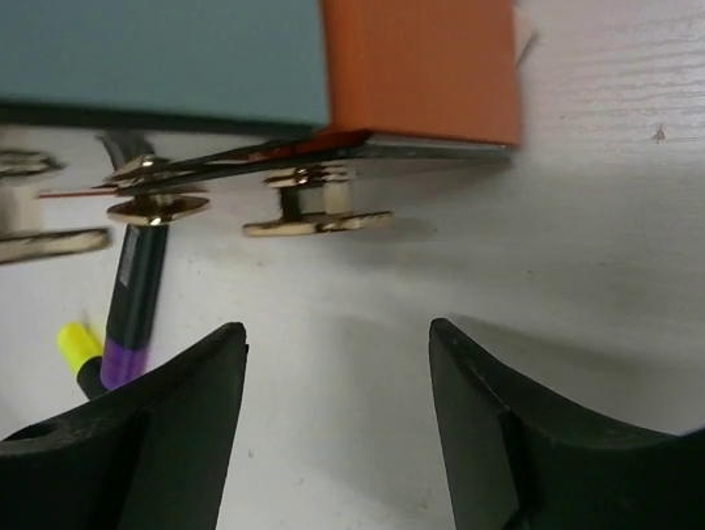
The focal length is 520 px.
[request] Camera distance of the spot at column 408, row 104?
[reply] About 9.1 centimeters.
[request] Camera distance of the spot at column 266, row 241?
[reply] About 20.9 centimeters.
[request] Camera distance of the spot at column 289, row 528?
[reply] About 22.6 centimeters.
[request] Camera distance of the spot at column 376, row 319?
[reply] About 17.8 centimeters.
